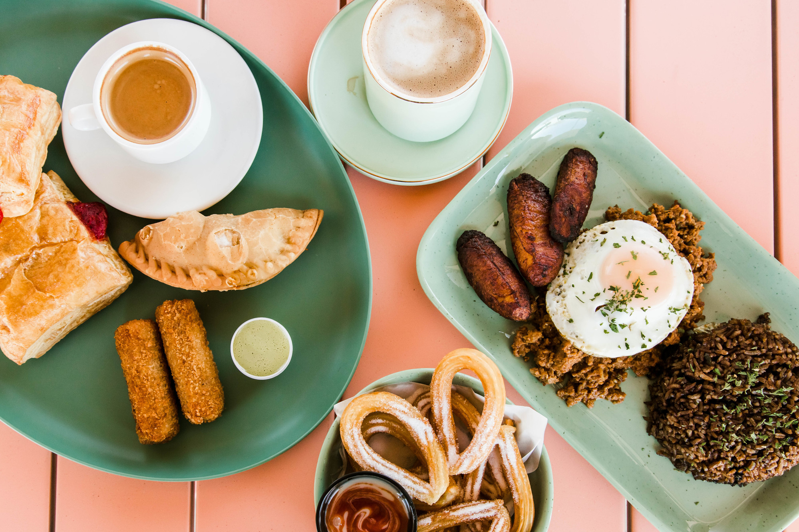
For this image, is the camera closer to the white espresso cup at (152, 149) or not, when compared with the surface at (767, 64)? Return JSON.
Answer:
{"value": true}
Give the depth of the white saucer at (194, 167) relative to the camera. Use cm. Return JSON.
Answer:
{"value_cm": 36.3}
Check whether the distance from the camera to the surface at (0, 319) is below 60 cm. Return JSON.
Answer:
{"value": true}
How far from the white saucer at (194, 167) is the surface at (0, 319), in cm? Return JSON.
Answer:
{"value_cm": 14.5}
